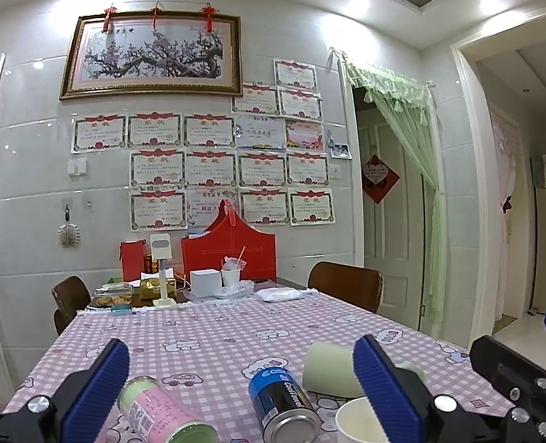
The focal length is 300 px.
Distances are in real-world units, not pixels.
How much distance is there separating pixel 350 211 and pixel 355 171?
252mm

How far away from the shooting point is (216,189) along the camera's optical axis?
1.501 m

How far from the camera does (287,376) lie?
1.140 ft

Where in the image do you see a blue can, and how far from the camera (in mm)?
(284, 410), 268 mm

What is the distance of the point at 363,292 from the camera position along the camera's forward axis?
1040 millimetres

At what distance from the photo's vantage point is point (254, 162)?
1584 mm

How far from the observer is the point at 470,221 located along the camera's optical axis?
1.980 m

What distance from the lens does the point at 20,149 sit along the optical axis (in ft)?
3.651

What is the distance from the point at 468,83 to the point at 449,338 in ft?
6.729

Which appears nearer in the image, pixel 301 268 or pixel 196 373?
pixel 196 373

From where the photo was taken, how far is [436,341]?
1.788 feet

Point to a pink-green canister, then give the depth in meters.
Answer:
(166, 423), 0.234 meters

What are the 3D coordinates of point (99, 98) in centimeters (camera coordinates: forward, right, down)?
(127.9, -85.8, -66.2)

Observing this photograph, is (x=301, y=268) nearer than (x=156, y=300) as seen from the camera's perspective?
No

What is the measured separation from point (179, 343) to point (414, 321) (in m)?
2.291

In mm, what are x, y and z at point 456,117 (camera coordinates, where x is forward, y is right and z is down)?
(2019, 1482, -872)

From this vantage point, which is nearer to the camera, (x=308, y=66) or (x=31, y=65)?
(x=31, y=65)

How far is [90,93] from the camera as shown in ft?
4.075

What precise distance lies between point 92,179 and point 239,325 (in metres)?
1.059
